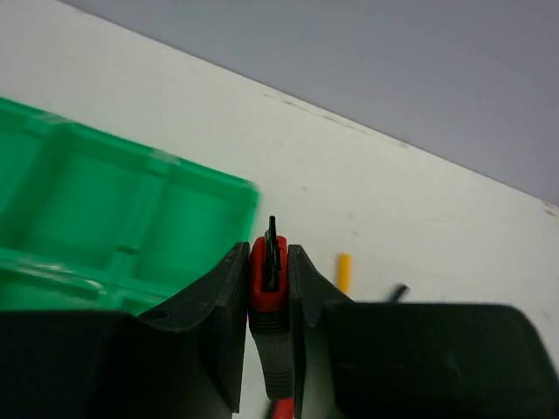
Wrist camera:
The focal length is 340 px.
I want the one farther from the camera, the spot at (110, 188) or the spot at (265, 354).
Answer: spot at (110, 188)
Which sits closer to the camera, the spot at (397, 270) or the spot at (22, 235), in this frame?
Answer: spot at (22, 235)
How far does the camera sit from the spot at (113, 204) in mm?
Answer: 416
